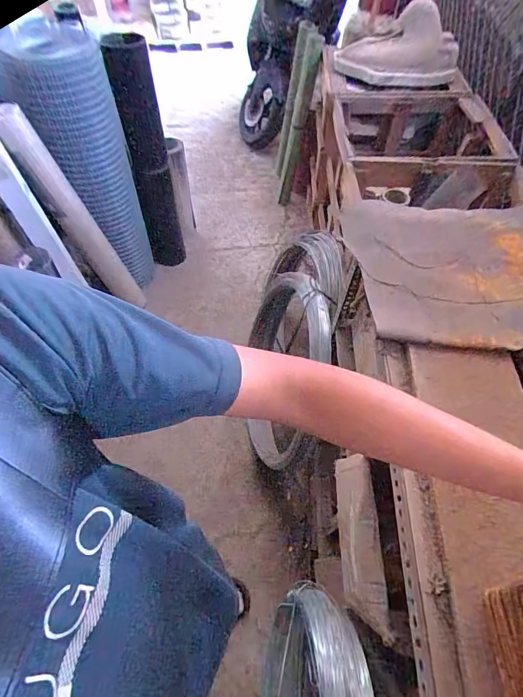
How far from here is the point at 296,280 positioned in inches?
51.13

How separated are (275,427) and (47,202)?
3.791 feet

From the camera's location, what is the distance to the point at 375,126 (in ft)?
5.251

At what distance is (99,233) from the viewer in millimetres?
1500

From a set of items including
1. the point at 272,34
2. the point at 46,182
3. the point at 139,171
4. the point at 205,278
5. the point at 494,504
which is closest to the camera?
the point at 494,504

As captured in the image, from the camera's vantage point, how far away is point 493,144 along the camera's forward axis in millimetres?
1686

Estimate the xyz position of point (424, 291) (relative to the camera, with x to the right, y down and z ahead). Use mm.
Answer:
(273, -96, 633)

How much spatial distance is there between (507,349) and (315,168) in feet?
5.922

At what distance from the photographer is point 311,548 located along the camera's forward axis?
50.02 inches

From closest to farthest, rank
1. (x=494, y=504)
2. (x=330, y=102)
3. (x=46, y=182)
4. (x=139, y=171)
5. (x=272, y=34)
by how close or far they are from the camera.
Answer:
(x=494, y=504), (x=46, y=182), (x=330, y=102), (x=139, y=171), (x=272, y=34)

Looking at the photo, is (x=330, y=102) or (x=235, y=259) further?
(x=235, y=259)

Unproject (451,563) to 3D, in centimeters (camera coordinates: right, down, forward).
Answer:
(21.7, 24.7, 43.3)

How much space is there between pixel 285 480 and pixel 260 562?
282 mm

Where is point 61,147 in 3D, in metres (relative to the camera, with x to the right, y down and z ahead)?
(-0.695, -0.699, 1.315)

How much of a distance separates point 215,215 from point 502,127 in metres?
1.523

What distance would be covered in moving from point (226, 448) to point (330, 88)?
1759 mm

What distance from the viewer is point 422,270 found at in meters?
0.660

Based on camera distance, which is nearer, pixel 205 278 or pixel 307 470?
pixel 307 470

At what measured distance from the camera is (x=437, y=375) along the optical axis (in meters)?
0.587

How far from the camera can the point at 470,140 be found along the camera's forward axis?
1663mm

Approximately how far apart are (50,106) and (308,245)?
98.8 centimetres

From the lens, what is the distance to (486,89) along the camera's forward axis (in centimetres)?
177.8

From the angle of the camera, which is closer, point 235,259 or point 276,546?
point 276,546
